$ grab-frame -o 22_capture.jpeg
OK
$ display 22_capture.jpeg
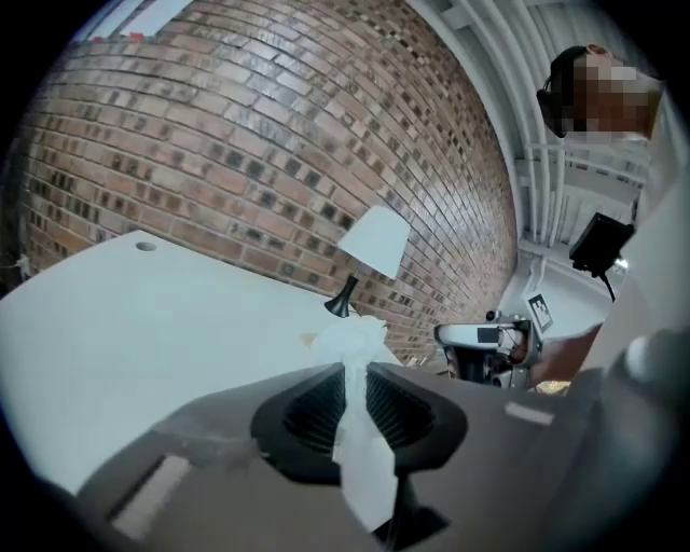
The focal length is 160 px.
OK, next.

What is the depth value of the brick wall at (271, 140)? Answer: Somewhere near 35.7 cm.
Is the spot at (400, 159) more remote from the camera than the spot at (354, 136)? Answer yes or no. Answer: Yes.
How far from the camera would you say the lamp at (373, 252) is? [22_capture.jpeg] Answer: It's roughly 43.2 cm from the lens.
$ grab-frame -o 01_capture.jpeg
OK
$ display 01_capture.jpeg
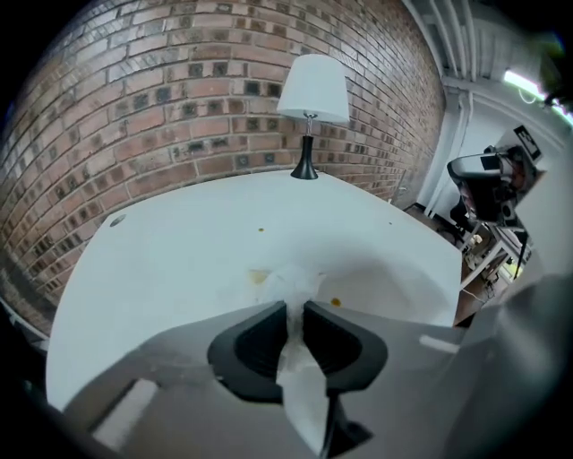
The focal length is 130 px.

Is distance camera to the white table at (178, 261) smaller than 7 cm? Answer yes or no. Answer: No.
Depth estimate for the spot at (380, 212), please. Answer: It's roughly 28.3 cm from the lens.
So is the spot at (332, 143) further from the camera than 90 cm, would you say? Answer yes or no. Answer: No.
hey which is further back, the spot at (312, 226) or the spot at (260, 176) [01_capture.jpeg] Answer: Probably the spot at (260, 176).
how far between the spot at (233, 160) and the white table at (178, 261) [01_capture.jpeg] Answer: My estimate is 38.1 cm.
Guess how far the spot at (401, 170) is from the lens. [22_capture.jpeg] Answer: 57.6 cm.
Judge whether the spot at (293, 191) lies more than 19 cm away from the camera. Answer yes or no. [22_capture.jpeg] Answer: Yes.
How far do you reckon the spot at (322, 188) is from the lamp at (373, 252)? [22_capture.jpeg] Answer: Roughly 27.7 cm in a straight line.
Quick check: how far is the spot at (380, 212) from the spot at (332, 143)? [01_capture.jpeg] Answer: Estimated: 46.3 cm.
